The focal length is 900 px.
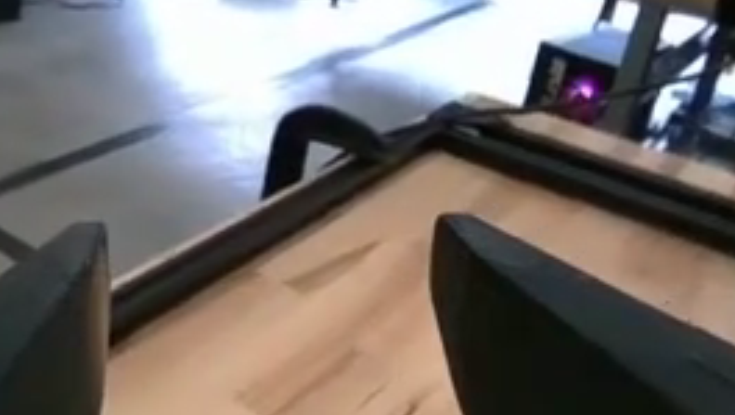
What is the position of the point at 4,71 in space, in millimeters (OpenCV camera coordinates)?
(-1264, -468, 2960)

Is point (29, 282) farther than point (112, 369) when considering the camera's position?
No

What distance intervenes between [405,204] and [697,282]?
213 mm

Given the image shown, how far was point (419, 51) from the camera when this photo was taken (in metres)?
4.041

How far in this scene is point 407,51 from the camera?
13.152 ft

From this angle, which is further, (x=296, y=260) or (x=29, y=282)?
(x=296, y=260)

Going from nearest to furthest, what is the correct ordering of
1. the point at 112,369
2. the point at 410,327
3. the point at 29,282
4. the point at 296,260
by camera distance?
the point at 29,282 → the point at 112,369 → the point at 410,327 → the point at 296,260

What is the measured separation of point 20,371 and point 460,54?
412.3 cm

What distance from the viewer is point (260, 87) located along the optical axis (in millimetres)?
3289

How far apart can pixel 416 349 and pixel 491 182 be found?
10.83 inches

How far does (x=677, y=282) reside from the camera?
712mm

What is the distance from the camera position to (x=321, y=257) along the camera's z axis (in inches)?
25.00

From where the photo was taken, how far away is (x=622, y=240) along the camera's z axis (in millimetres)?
756

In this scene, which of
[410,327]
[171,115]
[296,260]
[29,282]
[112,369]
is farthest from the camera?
[171,115]

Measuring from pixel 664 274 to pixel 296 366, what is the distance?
1.058 ft

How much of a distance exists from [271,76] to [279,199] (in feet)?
9.196

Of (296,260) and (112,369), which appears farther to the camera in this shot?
(296,260)

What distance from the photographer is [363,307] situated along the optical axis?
1.946ft

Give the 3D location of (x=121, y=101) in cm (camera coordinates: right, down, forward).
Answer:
(-82.0, -34.9, 291.2)

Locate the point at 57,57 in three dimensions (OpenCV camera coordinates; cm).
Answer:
(-114.2, -54.9, 316.4)

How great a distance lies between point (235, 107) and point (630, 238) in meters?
2.429

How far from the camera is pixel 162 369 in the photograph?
1.618 feet

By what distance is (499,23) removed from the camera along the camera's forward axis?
4655mm
